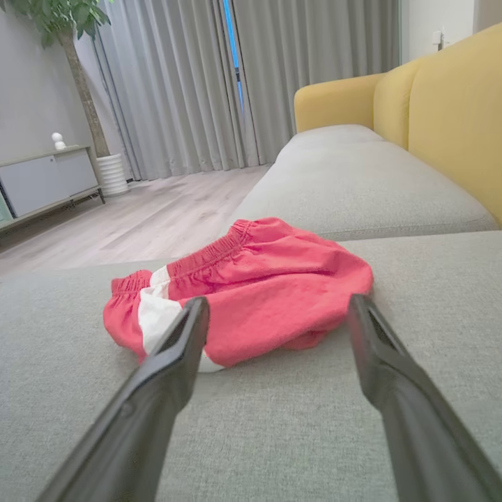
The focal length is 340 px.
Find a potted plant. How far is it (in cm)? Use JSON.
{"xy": [64, 18], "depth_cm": 271.4}
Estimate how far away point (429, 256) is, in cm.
39.3
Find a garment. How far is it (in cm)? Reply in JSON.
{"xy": [277, 277], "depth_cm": 27.8}
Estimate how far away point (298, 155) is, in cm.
135.5
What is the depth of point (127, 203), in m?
2.869
